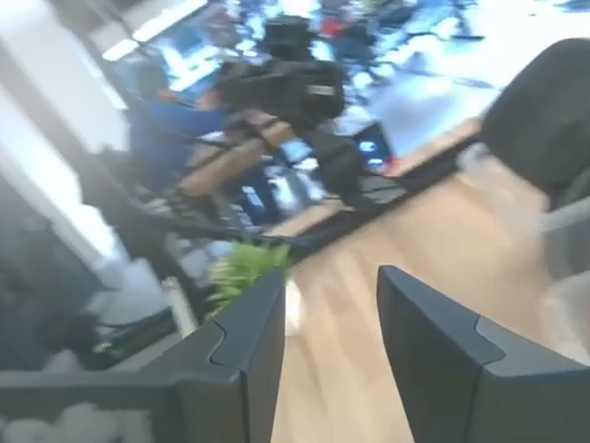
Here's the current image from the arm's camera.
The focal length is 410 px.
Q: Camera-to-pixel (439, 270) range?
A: around 22.6 in
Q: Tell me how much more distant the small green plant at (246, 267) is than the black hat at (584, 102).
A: around 7.3 in
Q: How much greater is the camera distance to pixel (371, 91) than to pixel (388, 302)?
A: around 183.2 in
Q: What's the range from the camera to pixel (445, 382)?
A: around 2.7 in
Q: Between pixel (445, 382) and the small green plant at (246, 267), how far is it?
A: around 20.3 in
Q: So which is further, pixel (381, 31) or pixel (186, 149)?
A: pixel (381, 31)
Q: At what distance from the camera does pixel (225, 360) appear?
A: around 2.3 in
